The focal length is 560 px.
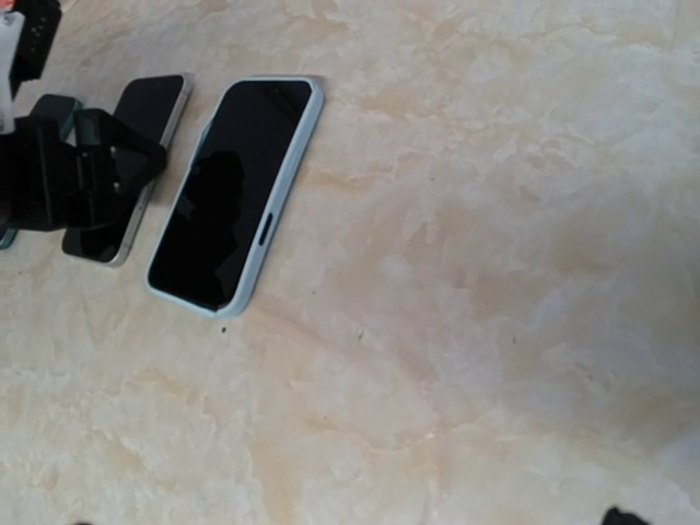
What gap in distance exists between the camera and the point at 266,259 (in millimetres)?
309

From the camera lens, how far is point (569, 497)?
0.681 feet

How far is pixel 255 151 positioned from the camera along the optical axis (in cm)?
32.4

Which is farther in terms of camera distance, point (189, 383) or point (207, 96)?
point (207, 96)

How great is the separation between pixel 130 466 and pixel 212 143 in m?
0.202

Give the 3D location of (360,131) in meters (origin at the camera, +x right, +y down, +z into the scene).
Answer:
(0.009, -0.074, 0.312)

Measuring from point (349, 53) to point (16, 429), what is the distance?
34.4cm

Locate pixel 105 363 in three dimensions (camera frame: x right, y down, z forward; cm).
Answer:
(-15.2, 6.4, 33.6)

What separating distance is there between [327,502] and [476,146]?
0.624 feet

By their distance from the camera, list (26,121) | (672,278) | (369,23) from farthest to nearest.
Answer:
(369,23) → (26,121) → (672,278)

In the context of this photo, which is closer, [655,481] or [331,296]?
[655,481]

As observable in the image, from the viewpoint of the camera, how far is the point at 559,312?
0.235 meters

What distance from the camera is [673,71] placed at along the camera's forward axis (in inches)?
9.70

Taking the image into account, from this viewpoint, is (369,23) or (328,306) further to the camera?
(369,23)

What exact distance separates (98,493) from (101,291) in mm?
132

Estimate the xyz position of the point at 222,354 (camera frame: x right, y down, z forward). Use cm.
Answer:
(-6.7, 5.0, 30.0)

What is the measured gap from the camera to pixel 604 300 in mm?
228

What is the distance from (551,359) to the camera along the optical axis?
22.9cm

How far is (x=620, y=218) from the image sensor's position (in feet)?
0.775

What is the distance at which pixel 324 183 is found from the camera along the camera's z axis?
0.310m

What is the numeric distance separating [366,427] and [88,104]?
37.0 cm

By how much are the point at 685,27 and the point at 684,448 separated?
0.683 feet

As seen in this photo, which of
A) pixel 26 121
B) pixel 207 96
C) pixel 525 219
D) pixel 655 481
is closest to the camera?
pixel 655 481
